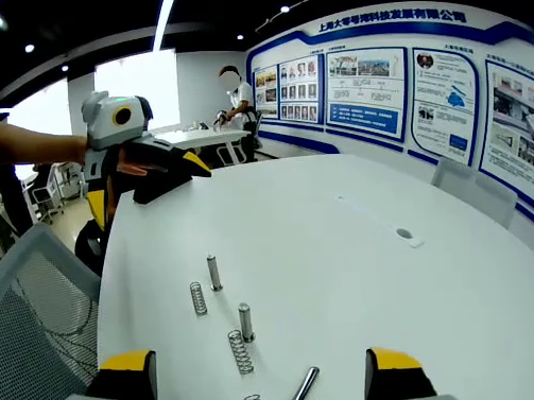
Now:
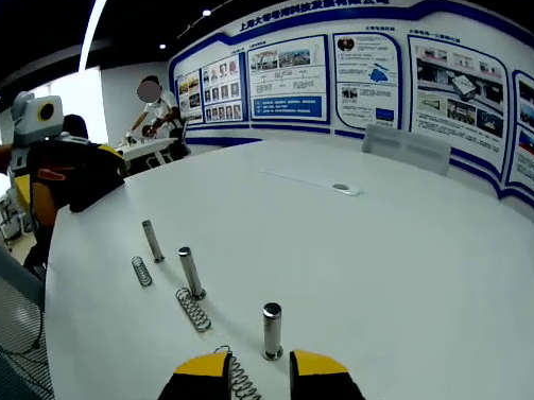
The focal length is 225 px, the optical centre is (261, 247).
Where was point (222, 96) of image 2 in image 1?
[299, 95]
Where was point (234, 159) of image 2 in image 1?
[305, 174]
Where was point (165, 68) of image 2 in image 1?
[242, 58]
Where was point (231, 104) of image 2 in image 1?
[308, 105]
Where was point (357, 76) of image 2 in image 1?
[434, 97]
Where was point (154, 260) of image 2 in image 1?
[212, 288]
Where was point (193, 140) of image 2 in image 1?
[266, 134]
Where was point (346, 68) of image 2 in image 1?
[424, 86]
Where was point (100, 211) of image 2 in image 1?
[164, 209]
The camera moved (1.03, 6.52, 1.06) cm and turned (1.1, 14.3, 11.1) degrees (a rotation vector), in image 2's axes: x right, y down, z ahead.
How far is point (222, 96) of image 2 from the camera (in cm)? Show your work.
Same point in image 1: (299, 95)
Lens distortion: too large to triangulate
Depth ≈ 279.0 cm
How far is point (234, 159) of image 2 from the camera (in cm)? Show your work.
Same point in image 1: (305, 174)
Lens distortion: too large to triangulate
Depth ≈ 74.9 cm
